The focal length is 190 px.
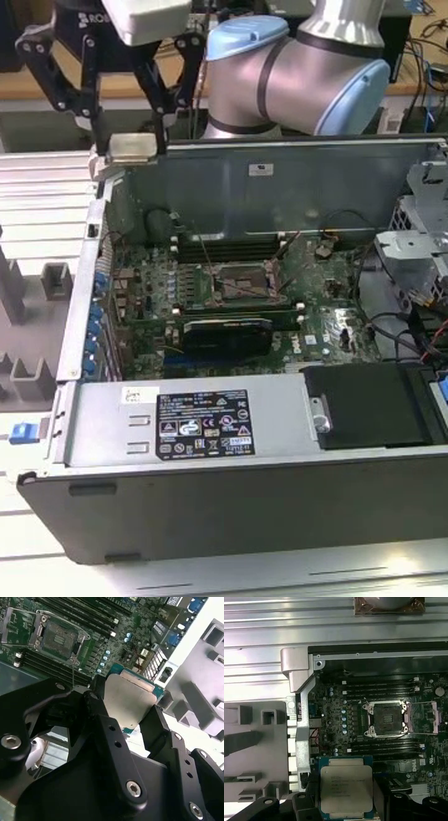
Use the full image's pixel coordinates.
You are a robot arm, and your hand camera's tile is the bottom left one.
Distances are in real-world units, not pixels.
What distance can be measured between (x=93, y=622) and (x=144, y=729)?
0.829 feet

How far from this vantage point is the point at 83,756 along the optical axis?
0.257 feet

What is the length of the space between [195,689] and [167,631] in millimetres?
176

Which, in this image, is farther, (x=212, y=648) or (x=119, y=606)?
(x=212, y=648)

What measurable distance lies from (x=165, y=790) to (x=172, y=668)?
16.2 cm

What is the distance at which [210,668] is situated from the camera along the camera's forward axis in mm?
374

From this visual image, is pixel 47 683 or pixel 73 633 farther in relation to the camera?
pixel 73 633

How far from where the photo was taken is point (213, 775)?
0.325ft

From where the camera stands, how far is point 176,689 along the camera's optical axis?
403 mm

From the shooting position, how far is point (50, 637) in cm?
34.2

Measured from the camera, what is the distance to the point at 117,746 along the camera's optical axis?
3.24 inches

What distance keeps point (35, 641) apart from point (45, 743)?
28.4 centimetres

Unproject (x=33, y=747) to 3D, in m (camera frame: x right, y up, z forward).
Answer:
(-0.200, -0.099, 0.474)

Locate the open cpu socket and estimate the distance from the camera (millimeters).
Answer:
(59, 639), 345 millimeters

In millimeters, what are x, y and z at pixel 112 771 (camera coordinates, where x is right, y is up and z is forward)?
(0, -22, 66)

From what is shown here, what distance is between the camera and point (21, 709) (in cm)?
7.8

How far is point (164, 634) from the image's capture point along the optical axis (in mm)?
236

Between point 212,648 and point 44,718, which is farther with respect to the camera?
point 212,648
